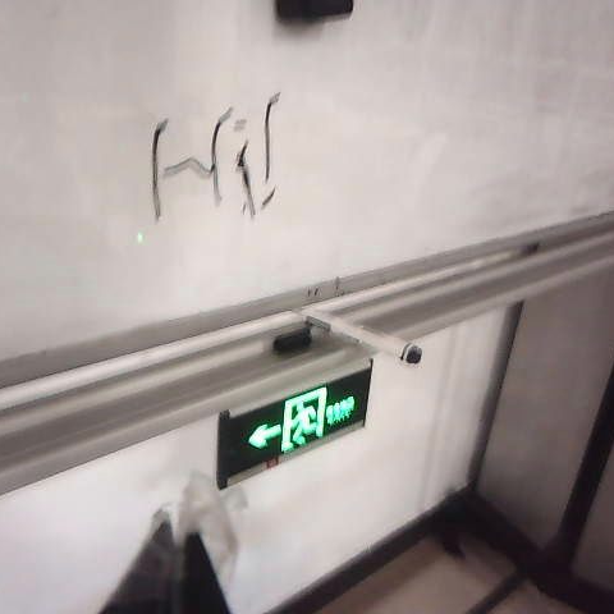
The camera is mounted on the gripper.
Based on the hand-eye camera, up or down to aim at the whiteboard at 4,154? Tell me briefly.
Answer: Should be up.
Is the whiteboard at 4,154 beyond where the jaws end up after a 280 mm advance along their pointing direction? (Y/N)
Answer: N
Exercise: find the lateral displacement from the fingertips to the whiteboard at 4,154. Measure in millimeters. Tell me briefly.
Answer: 116 mm left, more or less.
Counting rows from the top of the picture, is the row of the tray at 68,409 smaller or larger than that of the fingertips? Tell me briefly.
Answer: The row number is smaller for the tray at 68,409.
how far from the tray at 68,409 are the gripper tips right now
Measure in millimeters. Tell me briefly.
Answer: Approximately 205 mm.
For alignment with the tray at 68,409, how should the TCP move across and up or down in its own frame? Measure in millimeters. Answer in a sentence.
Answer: The alignment correction needed for the tray at 68,409 in the gripper's own frame is 100 mm left and 69 mm down.
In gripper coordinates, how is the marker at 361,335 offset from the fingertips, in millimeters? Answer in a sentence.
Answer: It's 119 mm right, 67 mm down and 277 mm forward.
